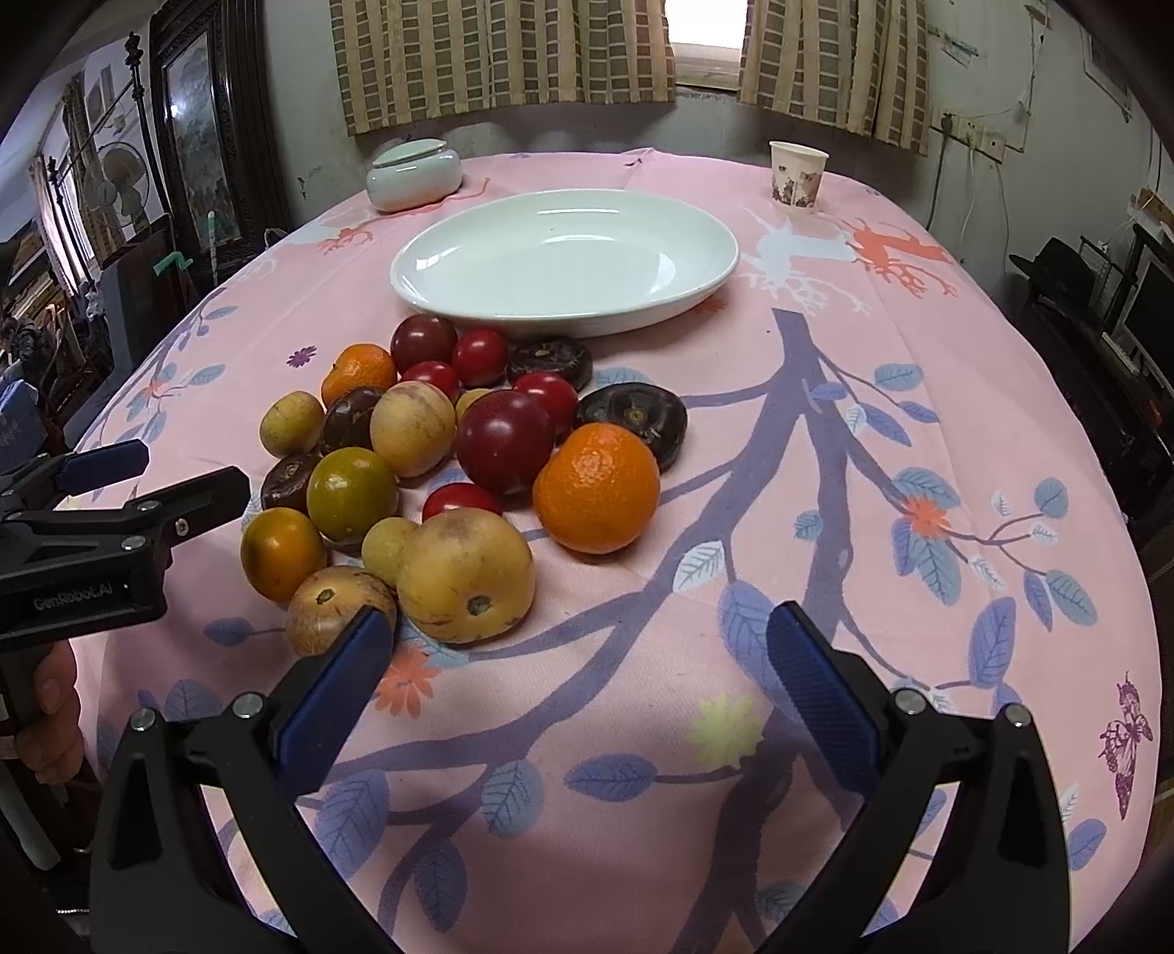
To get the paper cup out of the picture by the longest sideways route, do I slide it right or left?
left
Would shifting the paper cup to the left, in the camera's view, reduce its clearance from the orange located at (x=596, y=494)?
yes
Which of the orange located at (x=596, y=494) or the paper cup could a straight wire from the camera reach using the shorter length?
the orange
